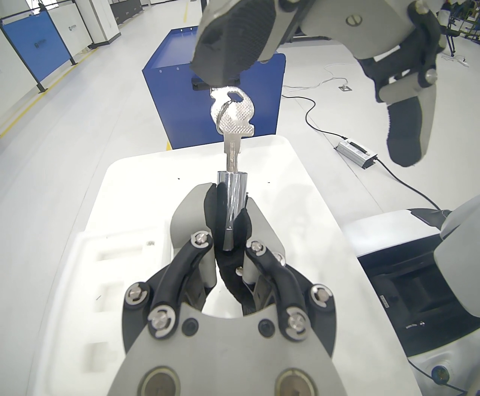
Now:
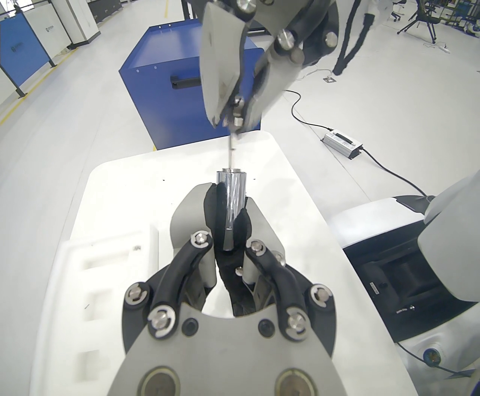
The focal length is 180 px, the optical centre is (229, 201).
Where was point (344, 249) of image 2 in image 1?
[358, 258]
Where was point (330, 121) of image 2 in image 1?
[344, 129]
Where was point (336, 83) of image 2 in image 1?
[352, 92]
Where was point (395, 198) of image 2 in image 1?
[410, 210]
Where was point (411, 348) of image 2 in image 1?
[420, 364]
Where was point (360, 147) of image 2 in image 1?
[375, 158]
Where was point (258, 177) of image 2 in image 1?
[273, 181]
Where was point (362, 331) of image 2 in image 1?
[374, 342]
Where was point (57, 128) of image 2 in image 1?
[75, 124]
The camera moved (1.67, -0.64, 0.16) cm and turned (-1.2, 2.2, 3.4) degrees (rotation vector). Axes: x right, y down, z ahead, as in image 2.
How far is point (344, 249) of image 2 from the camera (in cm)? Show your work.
Same point in image 1: (358, 258)
Lens distortion: small
Without the rotation = (358, 258) rotated by (1.2, -2.2, -3.4) degrees = (350, 245)
Shift in x = 350 - 344 = 6 px, too small to triangulate
Estimated depth ≈ 61.3 cm
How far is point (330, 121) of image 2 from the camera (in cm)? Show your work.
Same point in image 1: (344, 129)
Lens distortion: small
Without the rotation = (344, 129) rotated by (1.2, -2.2, -3.4) degrees = (331, 120)
Shift in x = 331 - 330 = 1 px, too small to triangulate
Estimated depth ≈ 159.7 cm
